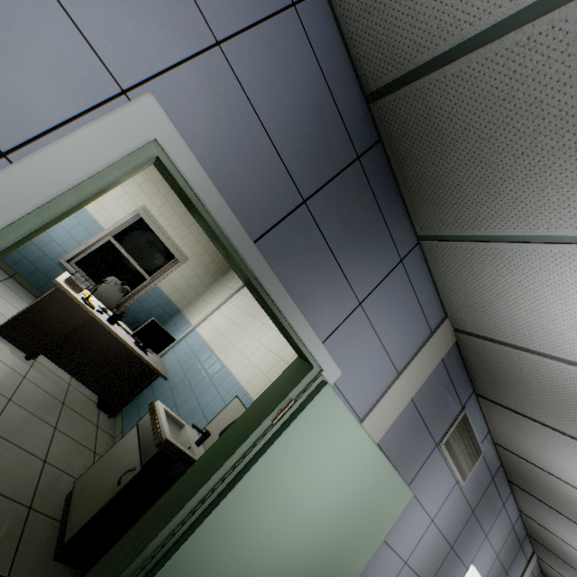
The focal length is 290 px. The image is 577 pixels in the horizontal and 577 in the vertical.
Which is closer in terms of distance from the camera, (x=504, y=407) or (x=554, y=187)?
(x=554, y=187)

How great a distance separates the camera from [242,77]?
54.3 inches

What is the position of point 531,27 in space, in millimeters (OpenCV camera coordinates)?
(897, -964, 1065)

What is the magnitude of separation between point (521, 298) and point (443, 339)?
801 millimetres

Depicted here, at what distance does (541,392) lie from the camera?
231cm

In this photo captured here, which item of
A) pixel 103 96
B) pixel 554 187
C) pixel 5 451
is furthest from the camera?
pixel 5 451

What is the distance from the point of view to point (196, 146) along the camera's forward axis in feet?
4.35

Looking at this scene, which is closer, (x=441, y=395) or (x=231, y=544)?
(x=231, y=544)

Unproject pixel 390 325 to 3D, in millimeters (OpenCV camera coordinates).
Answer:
(788, 288, 2223)

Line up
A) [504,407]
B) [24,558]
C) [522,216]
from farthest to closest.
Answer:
[504,407] > [24,558] > [522,216]

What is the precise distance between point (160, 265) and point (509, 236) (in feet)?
19.6

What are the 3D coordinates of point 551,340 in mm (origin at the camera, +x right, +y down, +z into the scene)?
(1744, 344, 1914)

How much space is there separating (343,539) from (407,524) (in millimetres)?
1251

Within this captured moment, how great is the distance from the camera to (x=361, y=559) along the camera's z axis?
215 centimetres

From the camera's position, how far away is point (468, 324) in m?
2.40

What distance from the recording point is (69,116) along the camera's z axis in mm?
1091

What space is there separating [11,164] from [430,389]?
10.2ft

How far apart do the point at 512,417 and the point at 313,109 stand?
332 centimetres

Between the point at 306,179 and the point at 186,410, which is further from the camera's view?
the point at 186,410

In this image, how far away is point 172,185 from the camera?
55.5 inches

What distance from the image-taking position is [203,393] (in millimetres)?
3480

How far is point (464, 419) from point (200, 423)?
2.81m

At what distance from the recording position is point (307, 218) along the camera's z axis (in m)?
1.69
